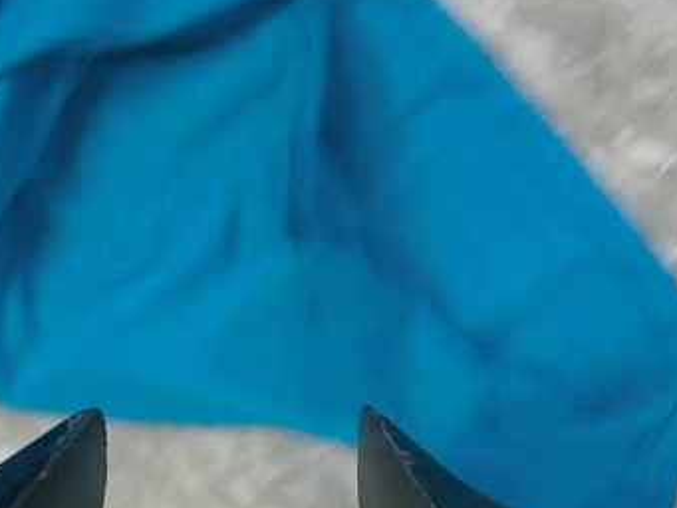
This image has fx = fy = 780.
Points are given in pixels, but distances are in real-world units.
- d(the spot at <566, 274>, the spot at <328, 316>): 2.8 inches
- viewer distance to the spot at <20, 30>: 8.7 inches
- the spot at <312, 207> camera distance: 9.6 inches
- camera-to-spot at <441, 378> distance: 9.5 inches
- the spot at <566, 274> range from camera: 9.2 inches
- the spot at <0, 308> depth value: 10.1 inches
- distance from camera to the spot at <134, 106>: 9.9 inches
